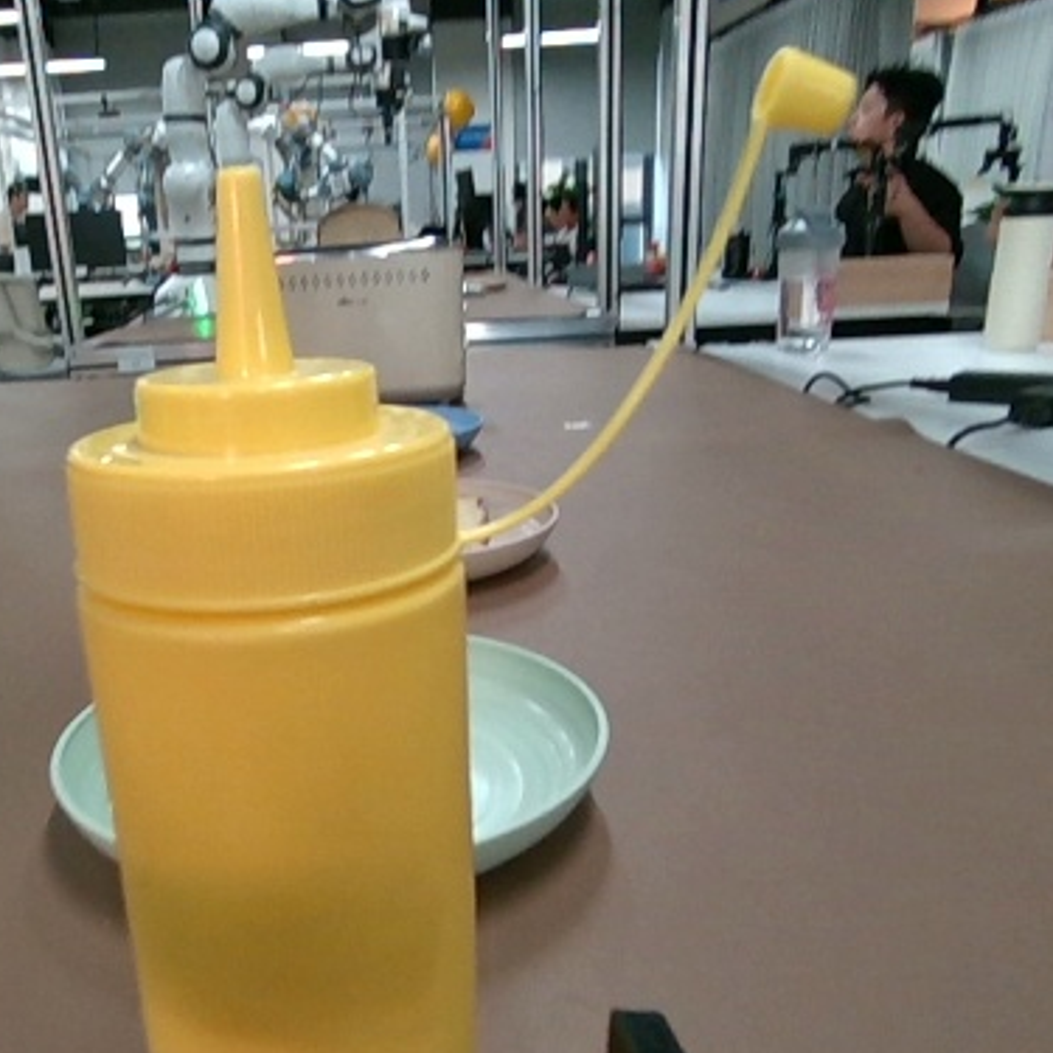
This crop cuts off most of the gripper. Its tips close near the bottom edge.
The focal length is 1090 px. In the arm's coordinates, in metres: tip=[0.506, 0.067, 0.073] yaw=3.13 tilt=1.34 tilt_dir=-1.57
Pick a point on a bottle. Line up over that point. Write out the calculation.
Bottle: at (265, 520)
Spot straight below the gripper: (297, 1031)
Offset right in the image ≈ 0.002 m
Offset up in the image ≈ 0.004 m
Image right, in the arm's axes = (cos(yaw), sin(yaw)) = (cos(3.13), sin(3.13)) = (-1.000, 0.012)
Image up, in the arm's axes = (-sin(yaw), cos(yaw)) = (-0.012, -1.000)
Move = offset right · image right + offset up · image up = 0.002 · (-1.000, 0.012) + 0.004 · (-0.012, -1.000) = (-0.002, -0.004) m
Goal = tip + move = (0.506, 0.067) + (-0.002, -0.004) = (0.504, 0.063) m
Length of the move = √((-0.002)² + (-0.004)²) = 0.004 m
Already lined up (within 0.02 m)? 0.004 < 0.02, so yes
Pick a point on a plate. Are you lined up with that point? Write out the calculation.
Plate: at (540, 731)
Spot straight below the gripper: (297, 1031)
Offset right in the image ≈ 0.073 m
Offset up in the image ≈ 0.238 m
Image right, in the arm's axes = (cos(yaw), sin(yaw)) = (cos(3.13), sin(3.13)) = (-1.000, 0.012)
Image up, in the arm's axes = (-sin(yaw), cos(yaw)) = (-0.012, -1.000)
Move = offset right · image right + offset up · image up = 0.073 · (-1.000, 0.012) + 0.238 · (-0.012, -1.000) = (-0.076, -0.237) m
Goal = tip + move = (0.506, 0.067) + (-0.076, -0.237) = (0.430, -0.170) m
Length of the move = √((-0.076)² + (-0.237)²) = 0.249 m
Lined up (within 0.02 m)? 0.249 ≥ 0.02, so no
